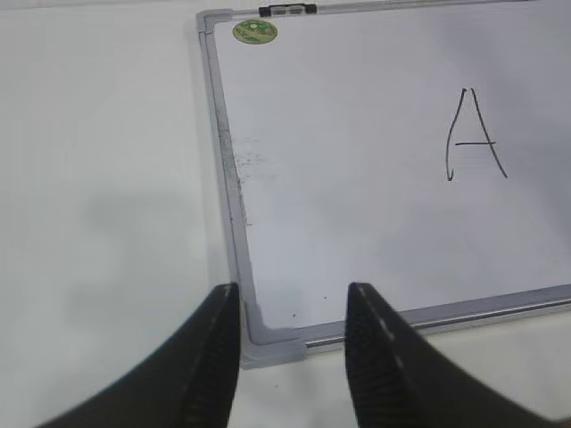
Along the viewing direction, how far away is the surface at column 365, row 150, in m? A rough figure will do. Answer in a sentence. I'd estimate 0.43 m.
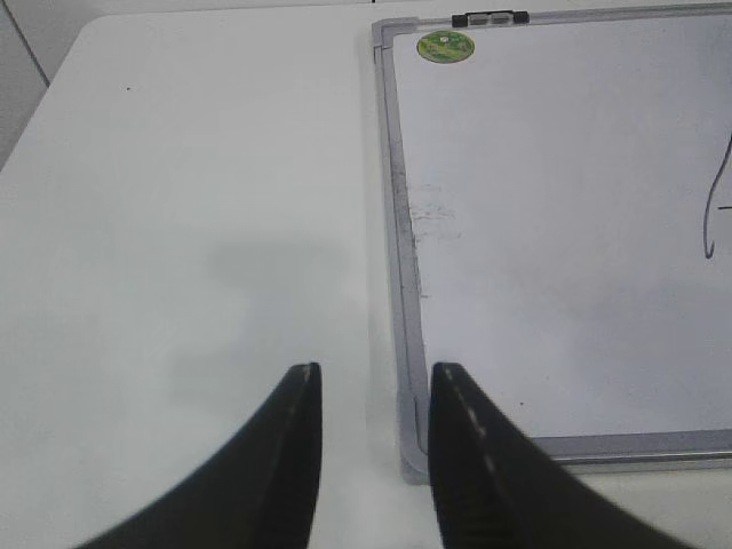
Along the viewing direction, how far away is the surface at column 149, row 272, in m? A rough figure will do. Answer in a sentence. I'd estimate 0.40 m.
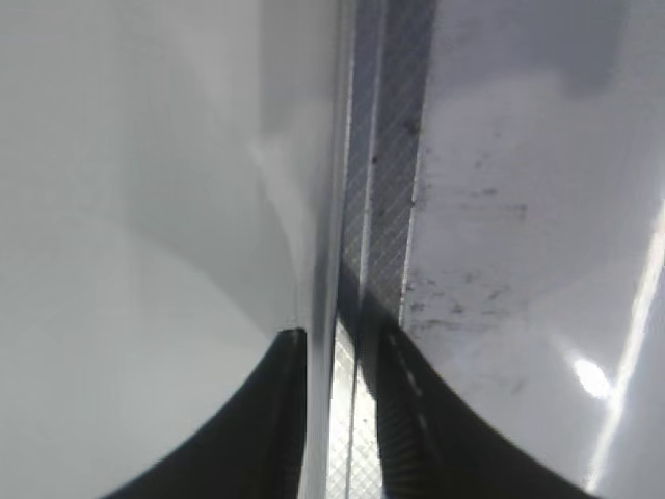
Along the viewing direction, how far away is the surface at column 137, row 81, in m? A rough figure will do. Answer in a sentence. I'd estimate 0.10 m.
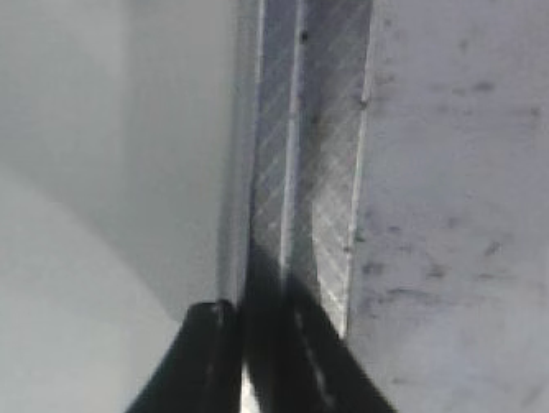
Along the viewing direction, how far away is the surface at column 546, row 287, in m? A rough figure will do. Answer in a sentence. I'd estimate 0.13 m.
